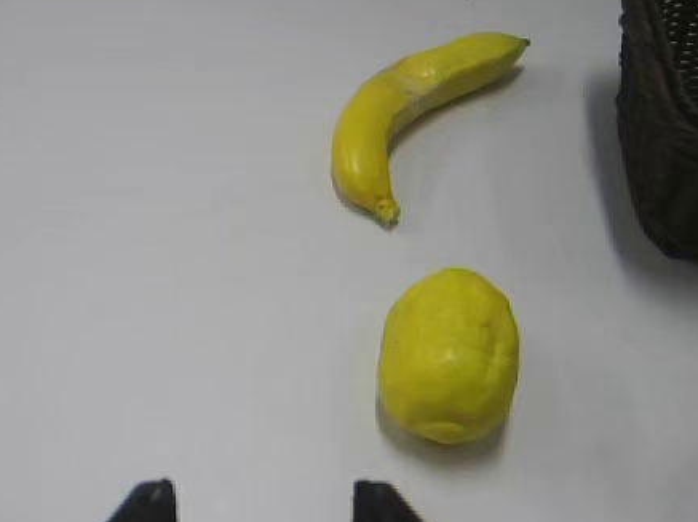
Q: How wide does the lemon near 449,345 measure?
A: 2.2 inches
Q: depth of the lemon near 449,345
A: 12.8 inches
